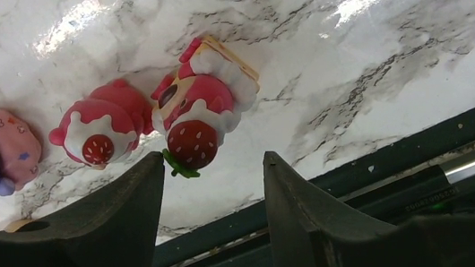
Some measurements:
For the strawberry-capped toy @ x=102, y=126, the width is 1.4 inches.
The vector from the strawberry-topped cake toy @ x=200, y=106 to the strawberry-capped toy @ x=102, y=126 has a length of 1.9 inches.
